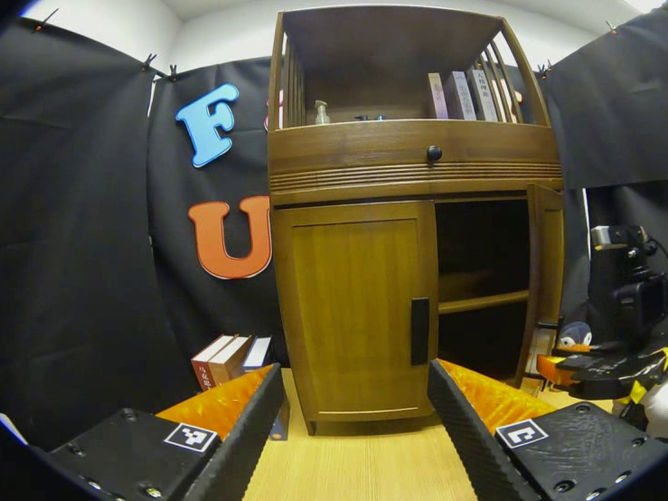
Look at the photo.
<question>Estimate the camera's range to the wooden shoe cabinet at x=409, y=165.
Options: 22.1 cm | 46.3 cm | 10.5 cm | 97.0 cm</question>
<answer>46.3 cm</answer>
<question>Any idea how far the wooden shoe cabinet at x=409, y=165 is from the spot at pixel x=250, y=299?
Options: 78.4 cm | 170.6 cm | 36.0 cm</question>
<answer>78.4 cm</answer>
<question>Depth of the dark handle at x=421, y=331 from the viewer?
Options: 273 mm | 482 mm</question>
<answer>482 mm</answer>
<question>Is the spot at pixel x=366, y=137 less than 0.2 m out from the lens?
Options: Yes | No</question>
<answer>No</answer>
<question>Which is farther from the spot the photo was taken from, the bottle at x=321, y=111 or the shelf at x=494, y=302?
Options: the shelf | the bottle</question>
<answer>the bottle</answer>
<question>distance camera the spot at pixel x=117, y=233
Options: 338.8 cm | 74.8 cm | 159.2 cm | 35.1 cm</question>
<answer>74.8 cm</answer>
